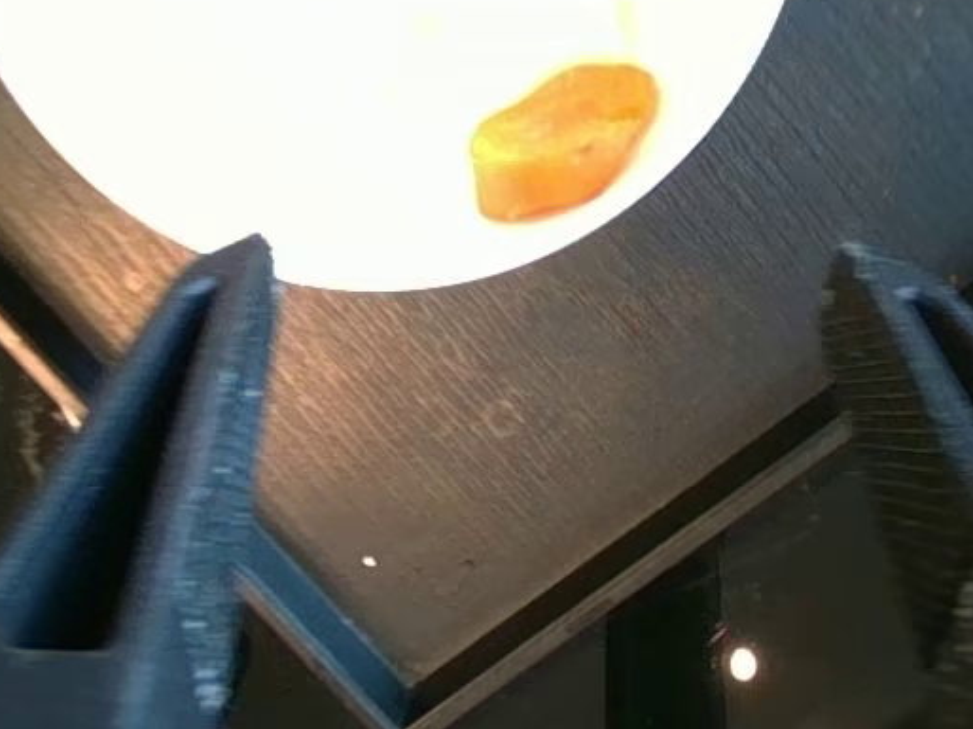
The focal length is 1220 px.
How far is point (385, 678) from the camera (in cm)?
24.1
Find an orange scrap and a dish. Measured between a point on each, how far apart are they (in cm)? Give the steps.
Orange scrap: at (565, 135), depth ~ 18.4 cm
Dish: at (101, 17), depth ~ 19.1 cm
Gap across the image ~ 7.5 cm
Depth gap = 19.1 - 18.4 = 0.7 cm
Straight-line distance = sqrt(gap across the image**2 + depth gap**2) = sqrt(7.5**2 + 0.7**2) = 7.5 cm
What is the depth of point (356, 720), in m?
0.256
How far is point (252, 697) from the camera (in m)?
0.259
